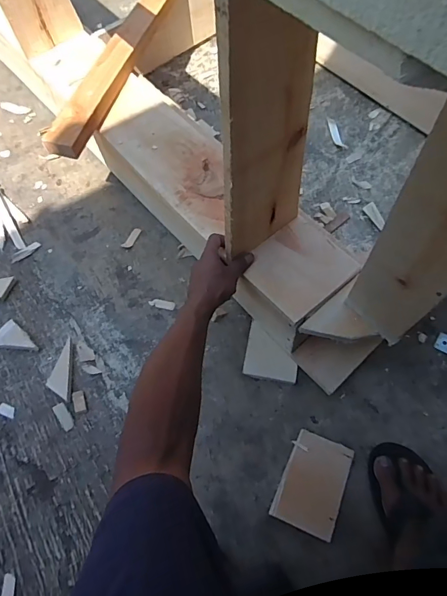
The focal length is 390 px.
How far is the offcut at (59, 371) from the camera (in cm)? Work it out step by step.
Edges: (68, 337), (65, 401)
True span ≈ 12.3 cm
Span in pixels = √((68 − 65)² + (401 − 337)²) = 64 px
Distance from the camera = focal length × true span / span in pixels = 390 × 12.3 / 64 = 75.0 cm
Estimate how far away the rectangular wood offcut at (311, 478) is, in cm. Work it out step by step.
Edges: (330, 440), (298, 529)
True span ≈ 16.1 cm
Span in pixels = √((330 − 298)² + (529 − 440)²) = 95 px
Distance from the camera = focal length × true span / span in pixels = 390 × 16.1 / 95 = 66.1 cm
